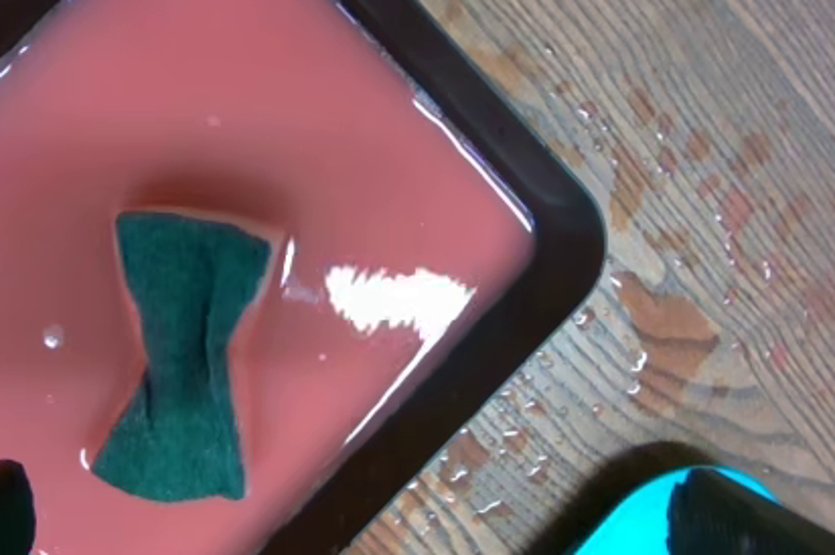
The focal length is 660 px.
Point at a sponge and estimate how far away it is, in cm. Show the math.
Pixel: (195, 262)
Edge pixels: (168, 502), (195, 219)
Size in the image = √((195 − 168)² + (502 − 219)²) = 284 px
Actual size ≈ 9.0 cm
Depth = focal length × actual size ÷ size in the image = 660 × 9.0 ÷ 284 = 20.9 cm
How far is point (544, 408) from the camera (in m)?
0.26
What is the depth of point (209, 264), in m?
0.20
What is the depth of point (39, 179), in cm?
21.0
